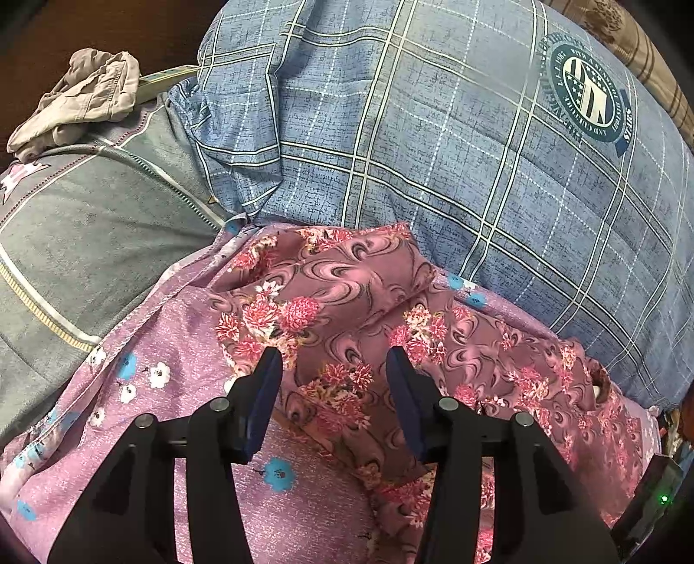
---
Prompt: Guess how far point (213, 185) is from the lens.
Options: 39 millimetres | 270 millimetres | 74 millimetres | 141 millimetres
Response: 270 millimetres

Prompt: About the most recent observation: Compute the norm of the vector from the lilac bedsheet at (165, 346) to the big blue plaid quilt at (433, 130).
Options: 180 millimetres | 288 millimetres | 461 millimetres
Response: 288 millimetres

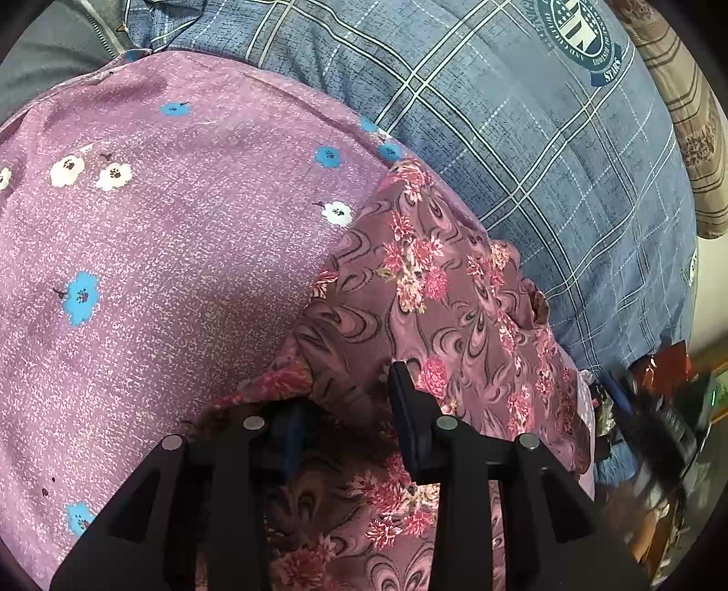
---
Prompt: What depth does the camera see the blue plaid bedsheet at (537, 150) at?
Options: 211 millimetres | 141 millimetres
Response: 211 millimetres

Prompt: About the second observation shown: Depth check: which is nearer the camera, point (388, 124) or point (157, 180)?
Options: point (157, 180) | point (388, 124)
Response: point (157, 180)

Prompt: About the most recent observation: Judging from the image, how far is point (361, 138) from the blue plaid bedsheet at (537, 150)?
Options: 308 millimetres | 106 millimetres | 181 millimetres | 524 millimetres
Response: 181 millimetres

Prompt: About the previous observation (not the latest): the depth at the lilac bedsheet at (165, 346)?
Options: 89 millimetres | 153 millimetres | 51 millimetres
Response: 153 millimetres

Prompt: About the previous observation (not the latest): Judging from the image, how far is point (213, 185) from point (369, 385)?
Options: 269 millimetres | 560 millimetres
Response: 269 millimetres

